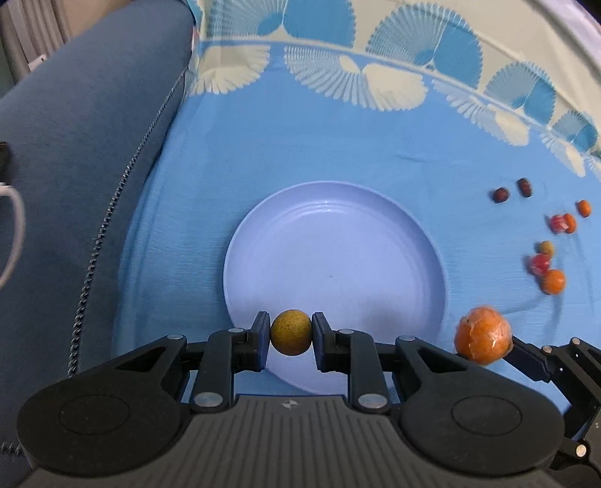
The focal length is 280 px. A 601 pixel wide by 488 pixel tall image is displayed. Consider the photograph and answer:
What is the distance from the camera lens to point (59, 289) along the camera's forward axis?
0.148m

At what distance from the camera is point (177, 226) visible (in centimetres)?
25.9

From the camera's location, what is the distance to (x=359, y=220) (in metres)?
0.272

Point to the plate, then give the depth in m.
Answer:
[338, 233], 0.265 m

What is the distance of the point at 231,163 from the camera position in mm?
308

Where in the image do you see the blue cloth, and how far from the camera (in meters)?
(319,150), 0.332 meters

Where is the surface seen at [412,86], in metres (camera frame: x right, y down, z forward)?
(0.227, -0.310, 0.425)

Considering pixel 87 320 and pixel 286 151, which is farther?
pixel 286 151

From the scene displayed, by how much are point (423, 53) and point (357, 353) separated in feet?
1.922

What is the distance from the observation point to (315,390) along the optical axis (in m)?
0.187

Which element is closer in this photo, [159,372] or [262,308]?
[159,372]

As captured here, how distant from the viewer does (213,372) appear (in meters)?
0.072

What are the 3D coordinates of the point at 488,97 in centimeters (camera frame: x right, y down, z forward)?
(45.5, -35.6, 45.6)

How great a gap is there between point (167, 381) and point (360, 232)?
0.231 m

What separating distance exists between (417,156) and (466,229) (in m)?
0.122

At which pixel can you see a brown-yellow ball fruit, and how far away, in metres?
(291,332), 0.127 metres

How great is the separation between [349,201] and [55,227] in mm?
264

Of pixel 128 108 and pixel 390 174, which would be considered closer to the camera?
pixel 128 108

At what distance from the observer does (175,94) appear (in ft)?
1.100

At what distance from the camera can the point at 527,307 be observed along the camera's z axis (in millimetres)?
246
